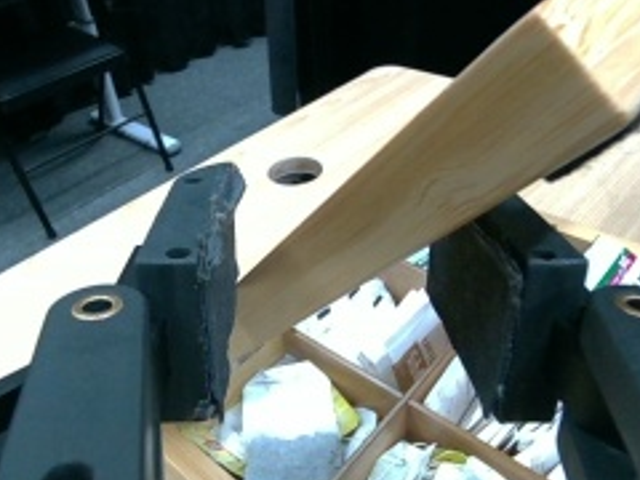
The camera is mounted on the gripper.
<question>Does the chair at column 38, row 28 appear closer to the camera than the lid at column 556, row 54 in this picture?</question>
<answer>no</answer>
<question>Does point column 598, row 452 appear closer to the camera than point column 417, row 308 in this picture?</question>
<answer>yes</answer>
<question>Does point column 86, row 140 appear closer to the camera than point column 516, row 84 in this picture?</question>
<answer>no</answer>
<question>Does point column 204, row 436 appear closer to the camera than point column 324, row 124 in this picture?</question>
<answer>yes</answer>
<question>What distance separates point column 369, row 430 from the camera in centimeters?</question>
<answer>23.7</answer>
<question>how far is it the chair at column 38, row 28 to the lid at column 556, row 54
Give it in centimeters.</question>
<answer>207.5</answer>
